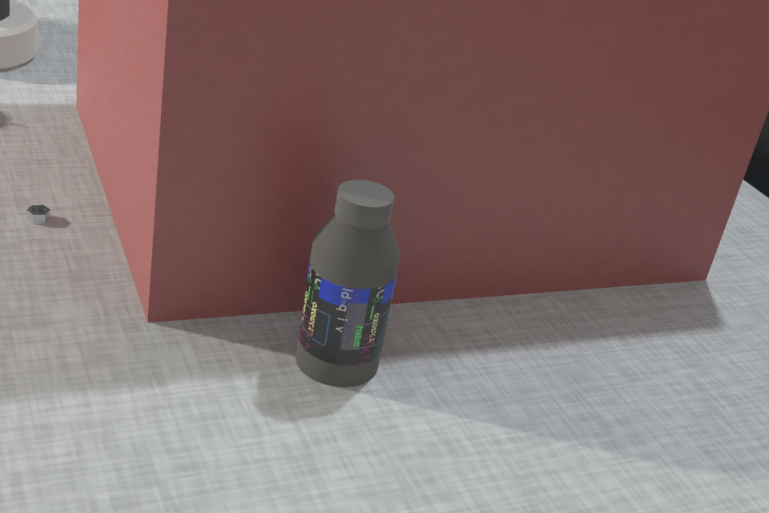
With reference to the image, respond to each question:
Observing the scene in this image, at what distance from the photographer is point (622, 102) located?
66.1 cm

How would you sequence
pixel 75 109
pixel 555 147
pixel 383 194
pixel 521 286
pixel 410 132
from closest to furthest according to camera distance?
pixel 383 194 → pixel 410 132 → pixel 555 147 → pixel 521 286 → pixel 75 109

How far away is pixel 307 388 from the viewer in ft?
1.940

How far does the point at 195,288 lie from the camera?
2.031ft

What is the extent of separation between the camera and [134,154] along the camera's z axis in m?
0.630

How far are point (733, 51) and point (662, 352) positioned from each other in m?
0.193

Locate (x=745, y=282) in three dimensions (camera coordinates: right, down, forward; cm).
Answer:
(26.2, 1.9, 78.2)

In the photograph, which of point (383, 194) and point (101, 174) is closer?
point (383, 194)

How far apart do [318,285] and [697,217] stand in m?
0.303

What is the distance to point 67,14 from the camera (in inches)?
40.40

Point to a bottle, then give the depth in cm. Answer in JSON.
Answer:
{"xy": [349, 288], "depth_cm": 56.4}

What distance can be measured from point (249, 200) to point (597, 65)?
0.222 metres

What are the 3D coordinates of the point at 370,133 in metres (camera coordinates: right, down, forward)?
(-0.008, -0.069, 0.607)

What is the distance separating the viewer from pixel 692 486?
1.879ft

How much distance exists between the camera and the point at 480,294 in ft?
2.305

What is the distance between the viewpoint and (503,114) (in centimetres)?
63.3

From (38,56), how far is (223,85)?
1.423 ft

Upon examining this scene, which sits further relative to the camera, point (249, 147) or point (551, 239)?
point (551, 239)
